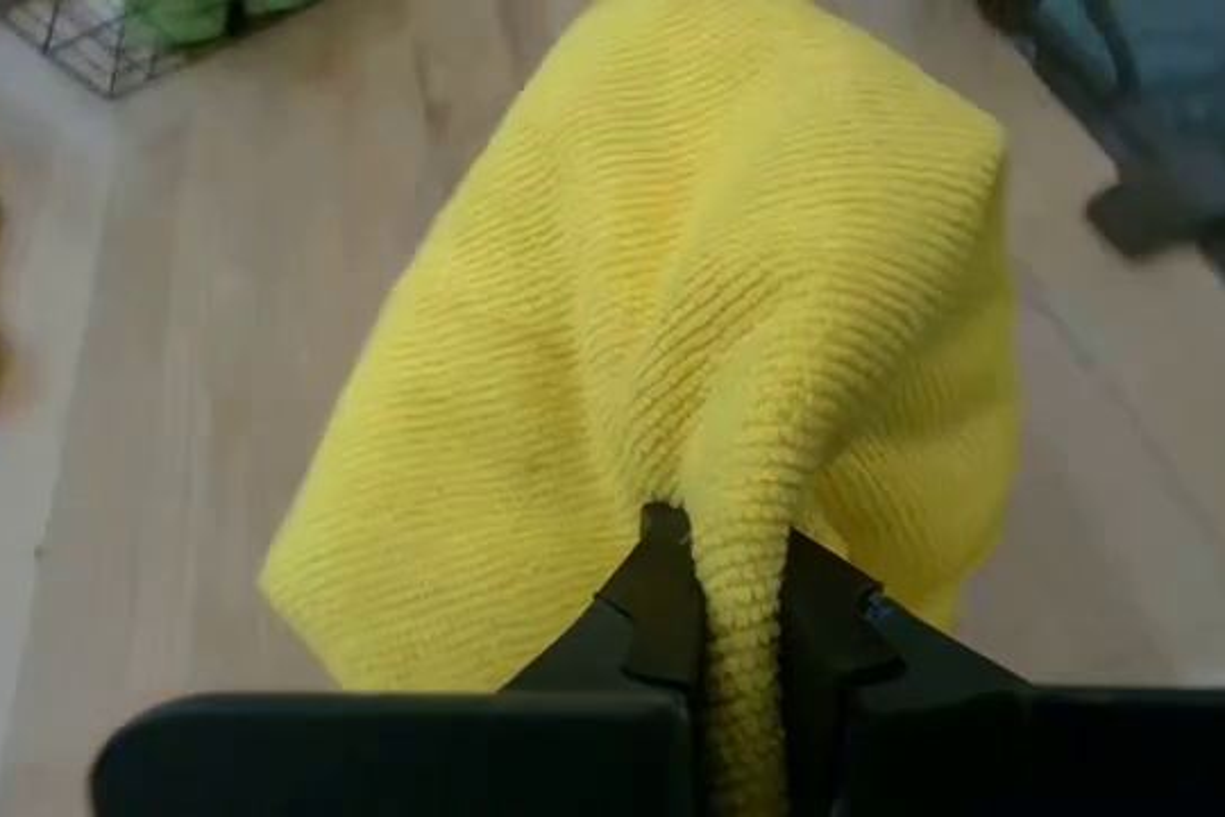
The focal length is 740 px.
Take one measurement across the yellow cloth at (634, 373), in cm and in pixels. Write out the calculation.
True span ≈ 11.6 cm
Edges: (414, 264), (985, 549)
Apparent span = √((985 - 414)² + (549 - 264)²) = 638 px
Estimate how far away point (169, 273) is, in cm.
34.9
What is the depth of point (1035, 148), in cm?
27.2
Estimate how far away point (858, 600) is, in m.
0.072
